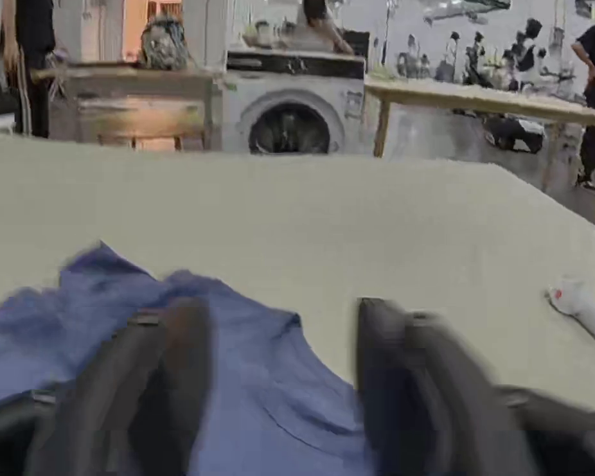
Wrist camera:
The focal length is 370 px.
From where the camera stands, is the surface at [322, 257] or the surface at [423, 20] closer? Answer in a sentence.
From the camera's viewpoint, the closer of the surface at [322, 257] and the surface at [423, 20] is the surface at [322, 257].
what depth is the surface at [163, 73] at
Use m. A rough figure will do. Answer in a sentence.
Seen from the camera, the surface at [163, 73] lies at a depth of 1.43m.
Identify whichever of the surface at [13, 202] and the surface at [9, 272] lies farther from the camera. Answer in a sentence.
Between the surface at [13, 202] and the surface at [9, 272], the object deeper in the scene is the surface at [13, 202].
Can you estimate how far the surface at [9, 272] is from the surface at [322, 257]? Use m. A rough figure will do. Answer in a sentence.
Measured in 3D, the distance from the surface at [322, 257] to the surface at [9, 272] is 0.46m.
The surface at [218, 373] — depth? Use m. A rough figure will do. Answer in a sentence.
The z-distance from the camera to the surface at [218, 373] is 0.35m.
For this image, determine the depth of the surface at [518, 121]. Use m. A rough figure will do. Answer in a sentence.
From the viewpoint of this photo, the surface at [518, 121] is 3.64m away.
